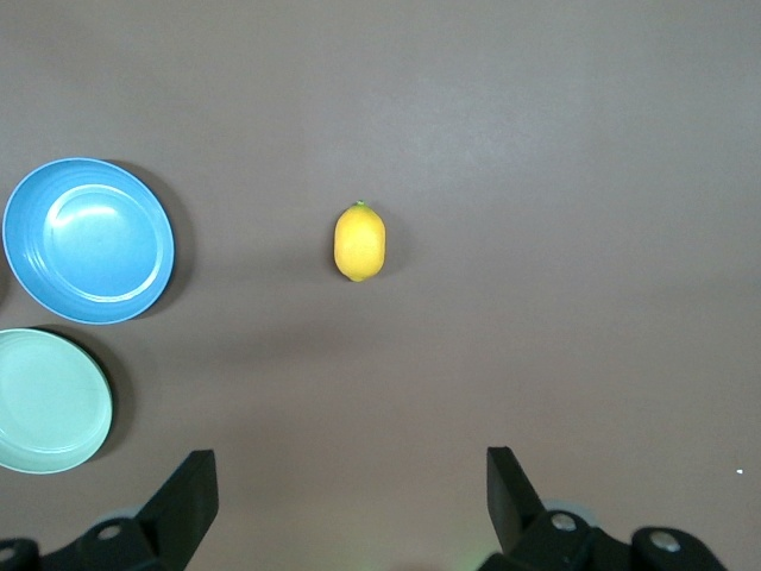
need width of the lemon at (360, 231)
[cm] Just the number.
5.7
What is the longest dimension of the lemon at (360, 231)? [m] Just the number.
0.093
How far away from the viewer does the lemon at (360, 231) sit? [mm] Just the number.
516
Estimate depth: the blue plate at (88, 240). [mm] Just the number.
564
